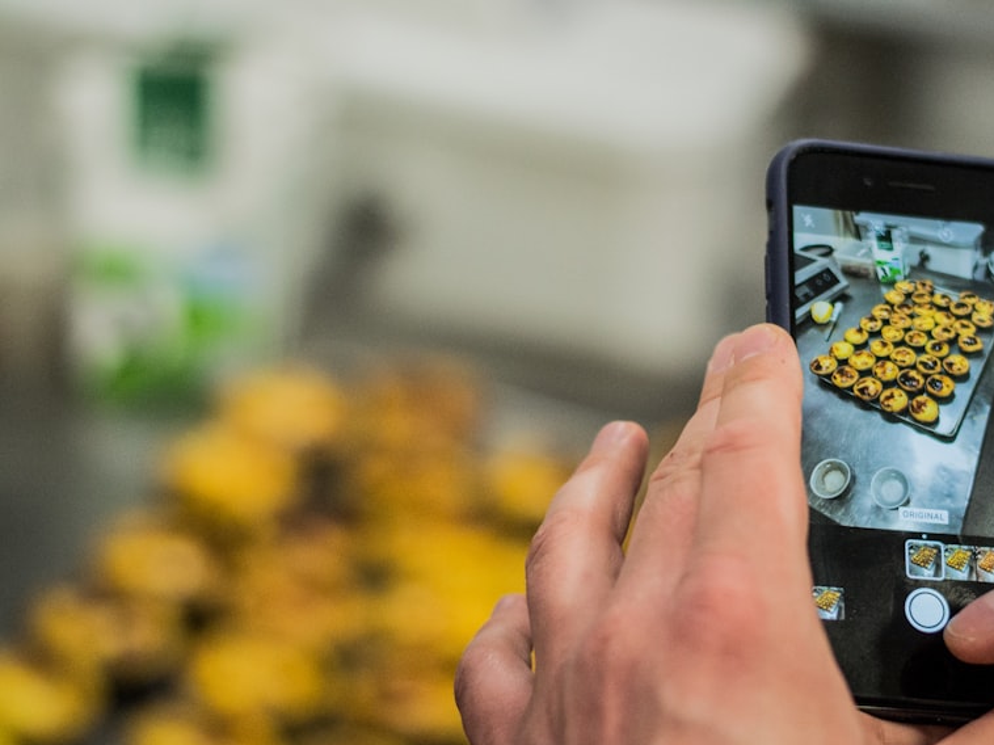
the black smartphone seen at (915, 404) camera distance:
0.479 metres
